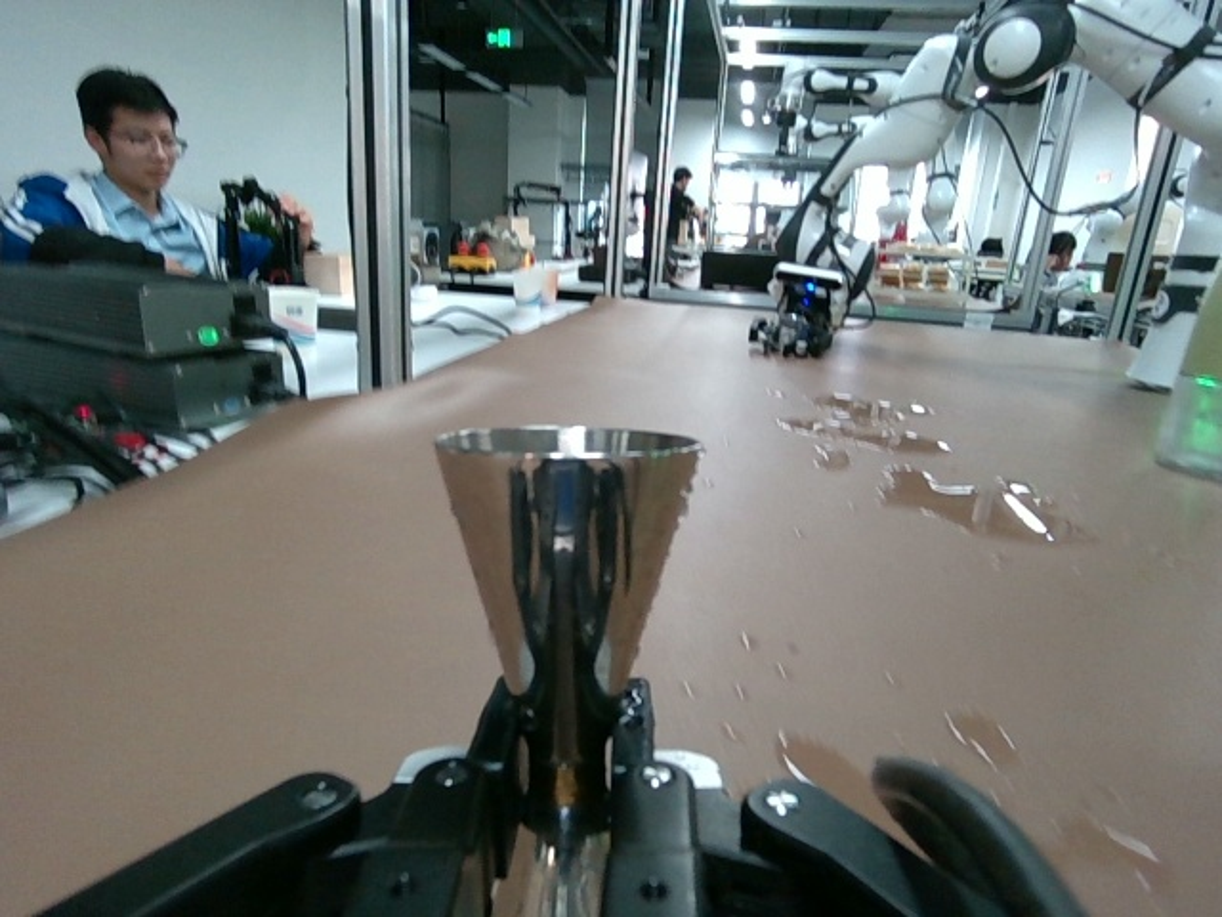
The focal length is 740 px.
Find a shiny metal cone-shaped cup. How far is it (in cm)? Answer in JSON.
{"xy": [566, 511], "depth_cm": 10.7}
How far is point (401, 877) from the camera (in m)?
0.09
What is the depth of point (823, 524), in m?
0.49
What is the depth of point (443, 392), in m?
0.78
